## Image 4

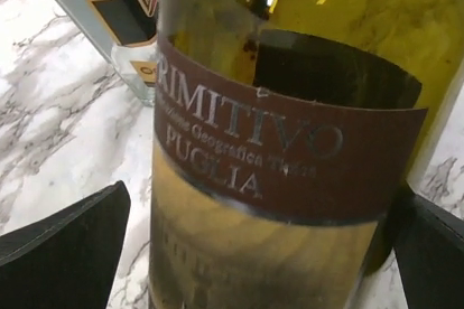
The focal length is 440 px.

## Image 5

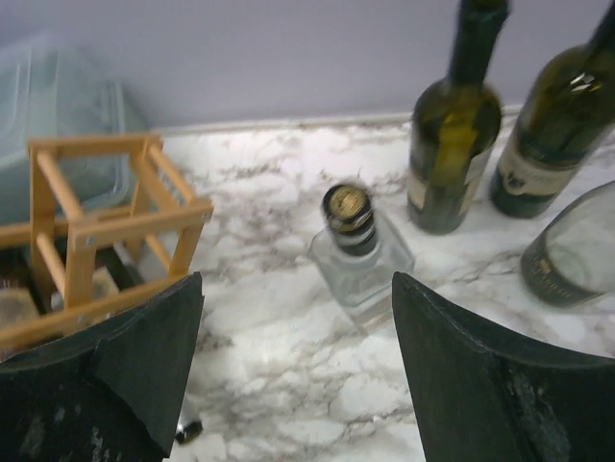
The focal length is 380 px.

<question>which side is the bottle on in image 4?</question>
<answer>right</answer>
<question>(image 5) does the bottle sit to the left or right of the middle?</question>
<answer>right</answer>
